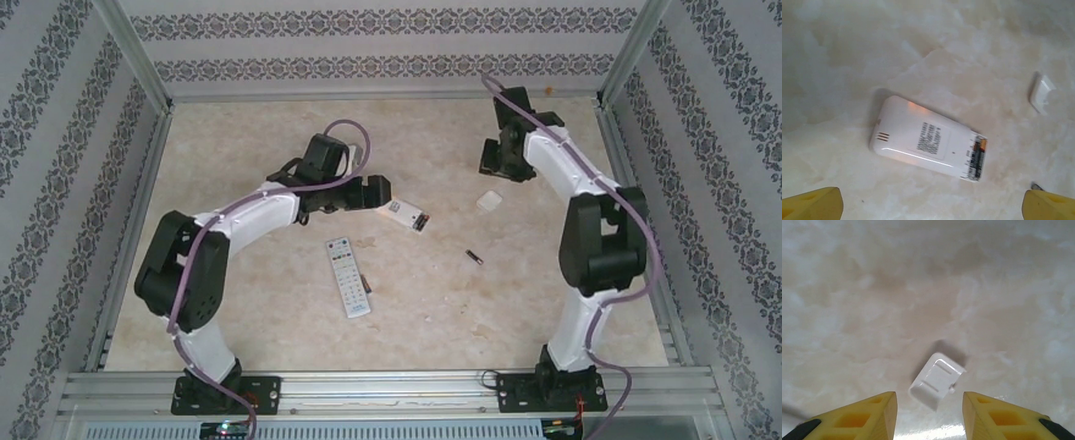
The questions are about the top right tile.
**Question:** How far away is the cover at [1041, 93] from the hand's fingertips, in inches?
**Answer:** 11.6 in

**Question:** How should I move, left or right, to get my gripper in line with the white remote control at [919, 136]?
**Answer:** Left

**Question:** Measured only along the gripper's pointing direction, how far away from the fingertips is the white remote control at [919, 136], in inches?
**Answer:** 3.5 in

